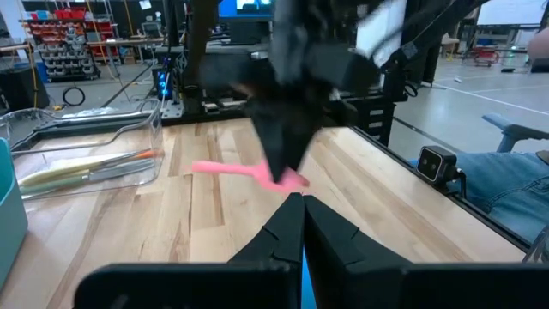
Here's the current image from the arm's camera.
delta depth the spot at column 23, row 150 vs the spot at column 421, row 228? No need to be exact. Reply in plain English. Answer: The depth offset of the spot at column 23, row 150 relative to the spot at column 421, row 228 is 20 centimetres.
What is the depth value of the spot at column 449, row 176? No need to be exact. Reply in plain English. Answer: The photo places the spot at column 449, row 176 at a depth of 37 centimetres.
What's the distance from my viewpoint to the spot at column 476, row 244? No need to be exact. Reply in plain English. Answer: The photo places the spot at column 476, row 244 at a depth of 27 centimetres.
